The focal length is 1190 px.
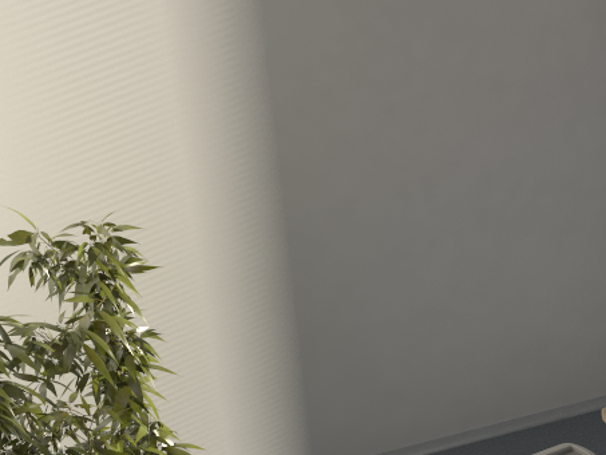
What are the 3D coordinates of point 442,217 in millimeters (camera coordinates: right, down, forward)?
(407, -30, 3468)

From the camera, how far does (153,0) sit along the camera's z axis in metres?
3.04

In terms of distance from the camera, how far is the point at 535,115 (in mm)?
3444

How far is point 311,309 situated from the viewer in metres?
3.45

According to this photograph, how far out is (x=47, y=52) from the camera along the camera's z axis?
301 centimetres

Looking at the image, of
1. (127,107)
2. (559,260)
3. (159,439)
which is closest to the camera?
(159,439)

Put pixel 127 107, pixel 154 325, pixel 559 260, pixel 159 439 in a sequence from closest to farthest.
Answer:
1. pixel 159 439
2. pixel 127 107
3. pixel 154 325
4. pixel 559 260

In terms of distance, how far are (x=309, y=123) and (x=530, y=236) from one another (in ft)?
2.62

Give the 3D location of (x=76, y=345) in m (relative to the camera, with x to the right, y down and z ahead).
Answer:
(-0.47, 0.25, 2.55)

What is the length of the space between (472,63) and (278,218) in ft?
2.27

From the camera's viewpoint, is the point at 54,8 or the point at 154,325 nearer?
the point at 54,8

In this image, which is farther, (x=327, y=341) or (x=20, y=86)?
(x=327, y=341)

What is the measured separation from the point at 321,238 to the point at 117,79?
28.1 inches

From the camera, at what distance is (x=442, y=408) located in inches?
145

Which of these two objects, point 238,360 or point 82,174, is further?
point 238,360

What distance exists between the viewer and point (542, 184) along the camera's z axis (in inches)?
139

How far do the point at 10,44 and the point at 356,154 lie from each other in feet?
3.07

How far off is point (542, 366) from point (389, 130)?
0.98 meters

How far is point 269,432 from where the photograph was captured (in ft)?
11.6

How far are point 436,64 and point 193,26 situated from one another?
0.68 m

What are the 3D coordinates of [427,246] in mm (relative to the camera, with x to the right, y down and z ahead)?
(366, 56, 3486)

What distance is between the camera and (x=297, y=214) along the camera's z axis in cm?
334

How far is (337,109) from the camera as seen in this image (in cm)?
327
